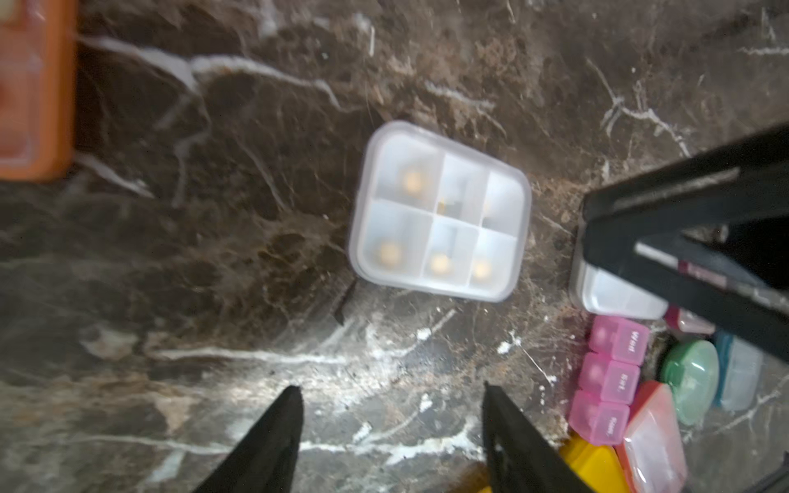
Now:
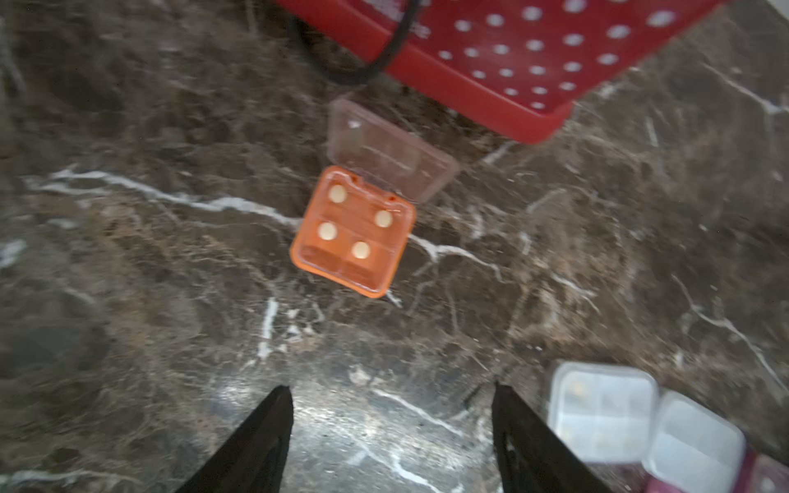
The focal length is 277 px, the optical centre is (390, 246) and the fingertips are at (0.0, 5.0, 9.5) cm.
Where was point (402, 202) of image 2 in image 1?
out of view
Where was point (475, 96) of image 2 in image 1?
out of view
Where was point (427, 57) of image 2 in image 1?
out of view
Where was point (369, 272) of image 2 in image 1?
[12, 134]
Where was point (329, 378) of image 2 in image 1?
[38, 369]
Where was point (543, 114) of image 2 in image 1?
out of view
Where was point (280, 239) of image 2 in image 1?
out of view
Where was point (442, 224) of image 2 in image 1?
[186, 12]
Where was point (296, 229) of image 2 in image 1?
out of view
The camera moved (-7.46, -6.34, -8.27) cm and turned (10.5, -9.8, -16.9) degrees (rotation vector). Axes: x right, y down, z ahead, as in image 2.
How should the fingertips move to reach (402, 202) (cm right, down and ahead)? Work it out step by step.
In image 1: out of view, so can't triangulate
Depth ~ 19.1 cm
Right of the camera = (x - centre x) * depth / focal length = (402 - 390) * 19.1 / 277 = 0.8 cm
Down from the camera = (y - centre y) * depth / focal length = (202 - 246) * 19.1 / 277 = -3.0 cm
From the fingertips = (right, down, depth) - fingertips = (0.8, -3.0, 19.1) - (0.0, 5.0, 9.5) = (0.8, -8.0, 9.6) cm
Would the fingertips close on that exact spot? no
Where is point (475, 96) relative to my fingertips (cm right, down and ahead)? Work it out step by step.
In image 1: out of view, so can't triangulate
Depth ~ 18.7 cm
Right of the camera ~ 5.7 cm
Down from the camera ~ -9.5 cm
From the fingertips = (right, down, depth) - fingertips = (5.7, -9.5, 18.7) - (0.0, 5.0, 9.5) = (5.7, -14.5, 9.2) cm
Would the fingertips close on that exact spot? no
